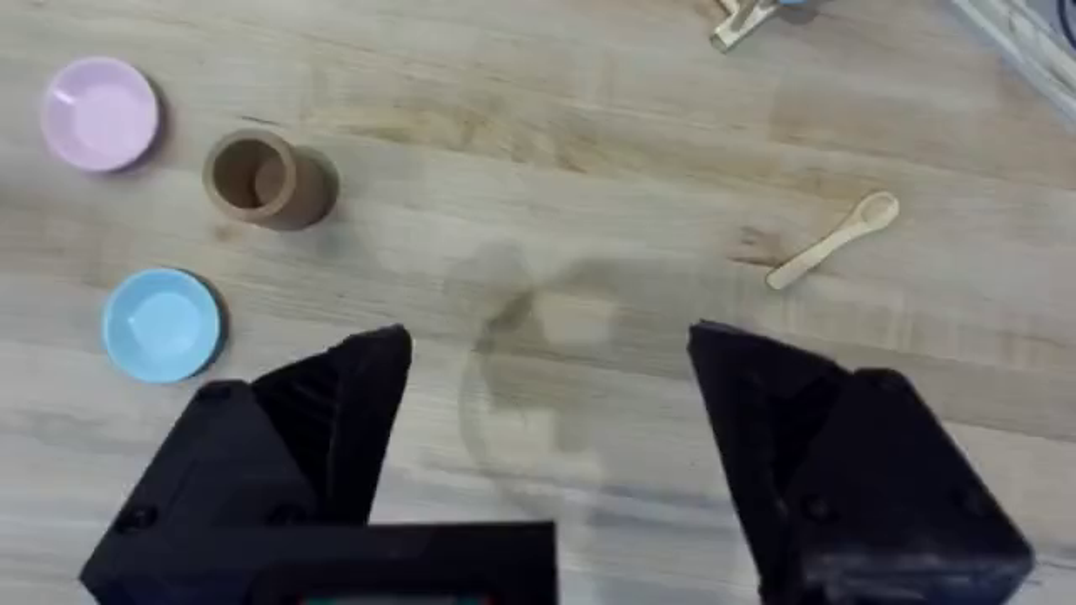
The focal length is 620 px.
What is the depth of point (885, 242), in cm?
44.7
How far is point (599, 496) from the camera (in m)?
0.44
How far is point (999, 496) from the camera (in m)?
0.45
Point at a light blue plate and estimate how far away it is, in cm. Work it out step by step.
Location: (162, 325)
Opposite edges: (101, 325), (226, 325)
Size in the image = 226 - 101 = 125 px
Actual size: about 8.5 cm
Distance from the camera = focal length * actual size / size in the image = 620 * 8.5 / 125 = 42.2 cm
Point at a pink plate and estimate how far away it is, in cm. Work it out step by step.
Location: (101, 115)
Opposite edges: (41, 115), (163, 115)
Size in the image = 163 - 41 = 122 px
Actual size: about 8.4 cm
Distance from the camera = focal length * actual size / size in the image = 620 * 8.4 / 122 = 42.7 cm
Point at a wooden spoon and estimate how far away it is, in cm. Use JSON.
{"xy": [836, 239], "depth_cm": 44.3}
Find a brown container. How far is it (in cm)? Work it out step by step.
Location: (261, 175)
Opposite edges: (207, 161), (335, 200)
Size in the image = sqrt((335 - 207)^2 + (200 - 161)^2) = 134 px
Actual size: about 8.3 cm
Distance from the camera = focal length * actual size / size in the image = 620 * 8.3 / 134 = 38.4 cm
